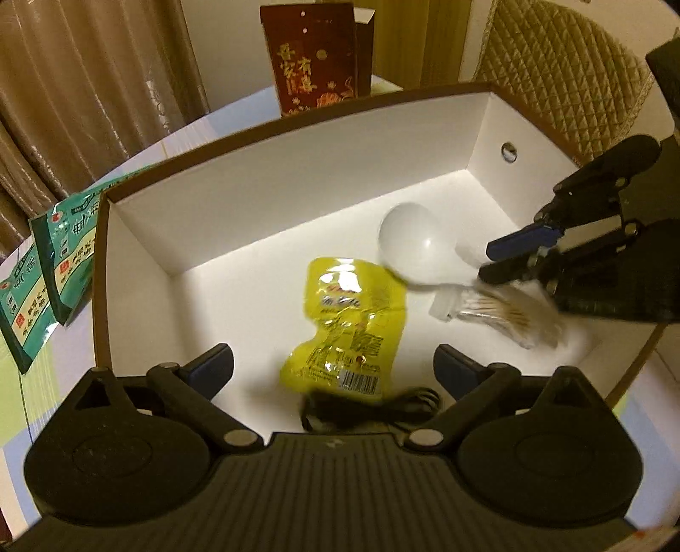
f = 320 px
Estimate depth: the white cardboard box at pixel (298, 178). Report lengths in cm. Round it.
24

